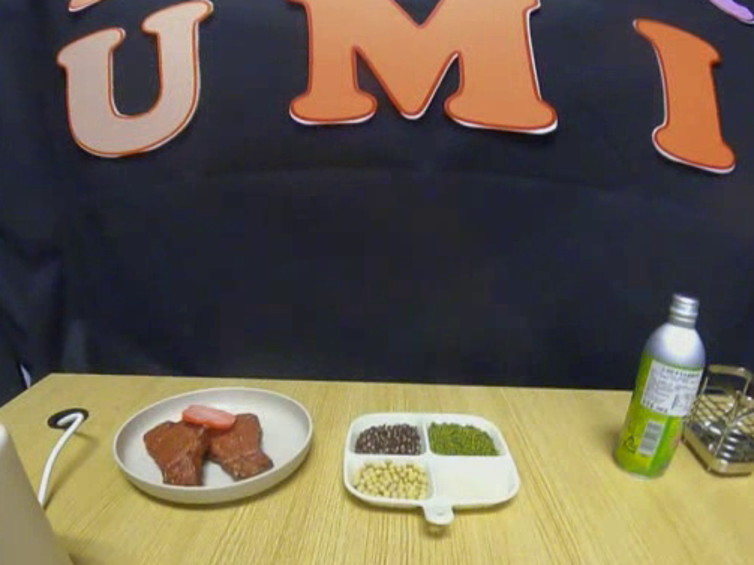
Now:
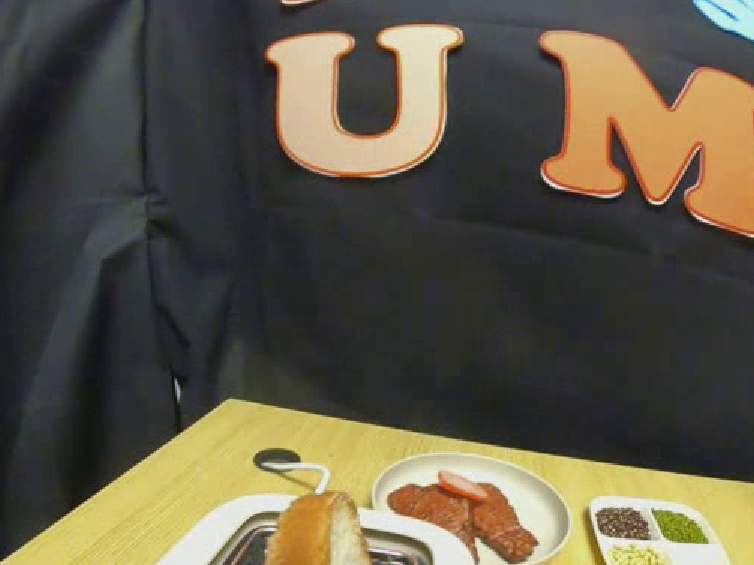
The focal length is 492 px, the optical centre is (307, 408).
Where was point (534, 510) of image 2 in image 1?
[285, 434]
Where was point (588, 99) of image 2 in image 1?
[331, 34]
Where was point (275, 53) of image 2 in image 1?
[63, 56]
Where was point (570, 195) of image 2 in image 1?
[324, 128]
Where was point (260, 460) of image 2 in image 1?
[53, 421]
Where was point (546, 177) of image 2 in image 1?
[295, 116]
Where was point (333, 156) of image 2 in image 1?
[113, 138]
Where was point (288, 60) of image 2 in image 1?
[73, 60]
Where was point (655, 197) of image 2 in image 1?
[411, 111]
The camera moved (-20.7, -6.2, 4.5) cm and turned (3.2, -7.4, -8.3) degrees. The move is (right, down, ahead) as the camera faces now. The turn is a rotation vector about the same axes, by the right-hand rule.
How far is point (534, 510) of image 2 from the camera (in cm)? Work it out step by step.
Match in image 1: (285, 434)
Lens distortion: too large to triangulate
Depth ≈ 48.8 cm
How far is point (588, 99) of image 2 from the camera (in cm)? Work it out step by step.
Match in image 1: (331, 34)
Lens distortion: too large to triangulate
Depth ≈ 47.1 cm
